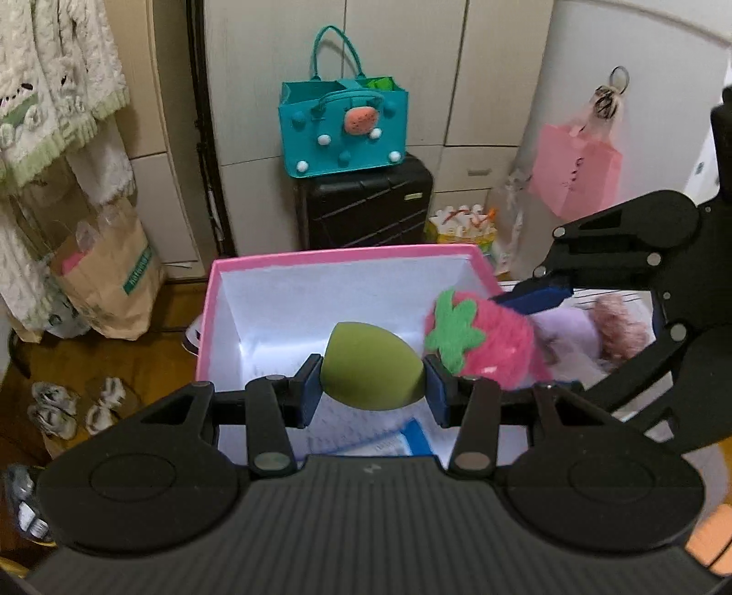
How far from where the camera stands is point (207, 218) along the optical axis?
1.18 meters

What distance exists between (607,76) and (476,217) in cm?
72.8

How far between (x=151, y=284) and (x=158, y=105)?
0.54m

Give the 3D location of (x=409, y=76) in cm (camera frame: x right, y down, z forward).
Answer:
(11.7, -59.3, 83.9)

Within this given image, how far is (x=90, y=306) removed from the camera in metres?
0.69

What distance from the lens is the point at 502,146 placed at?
1.12 meters

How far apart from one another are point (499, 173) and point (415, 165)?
51.9cm

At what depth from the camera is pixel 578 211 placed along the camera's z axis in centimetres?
84.8

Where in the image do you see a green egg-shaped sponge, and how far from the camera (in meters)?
[370,368], 0.142 meters

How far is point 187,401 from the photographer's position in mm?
90

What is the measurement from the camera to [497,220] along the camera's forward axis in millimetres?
1248

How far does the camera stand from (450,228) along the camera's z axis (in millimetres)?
1215

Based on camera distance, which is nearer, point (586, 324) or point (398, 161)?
point (586, 324)

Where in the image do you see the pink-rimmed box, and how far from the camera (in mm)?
(347, 254), 250 mm

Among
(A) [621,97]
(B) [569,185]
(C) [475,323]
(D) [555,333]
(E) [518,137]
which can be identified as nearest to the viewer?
(C) [475,323]

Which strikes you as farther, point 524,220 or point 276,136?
point 524,220

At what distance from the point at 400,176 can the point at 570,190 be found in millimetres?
524

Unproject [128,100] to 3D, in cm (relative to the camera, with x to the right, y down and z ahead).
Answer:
(-61.2, -46.8, 61.5)

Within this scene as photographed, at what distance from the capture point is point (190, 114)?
92.7 cm
